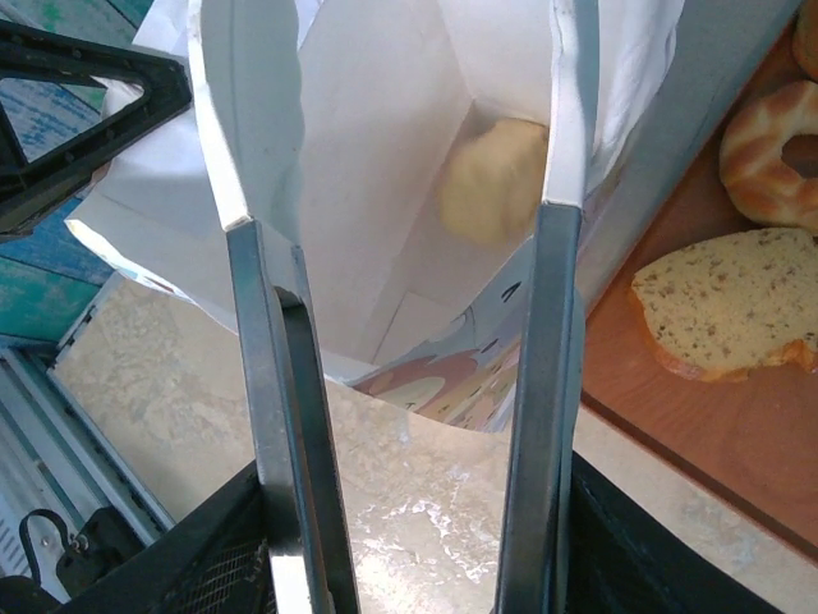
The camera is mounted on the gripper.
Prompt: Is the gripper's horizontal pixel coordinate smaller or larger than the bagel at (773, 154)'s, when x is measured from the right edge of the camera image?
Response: Larger

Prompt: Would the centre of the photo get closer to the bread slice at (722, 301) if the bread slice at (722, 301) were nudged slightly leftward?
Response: Yes

